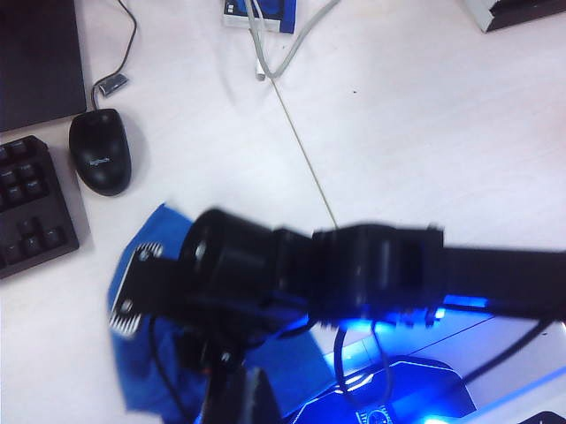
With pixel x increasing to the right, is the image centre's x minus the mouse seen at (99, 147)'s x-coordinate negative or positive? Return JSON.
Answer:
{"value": "positive"}
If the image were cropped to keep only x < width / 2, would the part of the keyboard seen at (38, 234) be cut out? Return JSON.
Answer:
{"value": "no"}
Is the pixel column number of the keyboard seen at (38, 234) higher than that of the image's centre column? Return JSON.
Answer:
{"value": "no"}
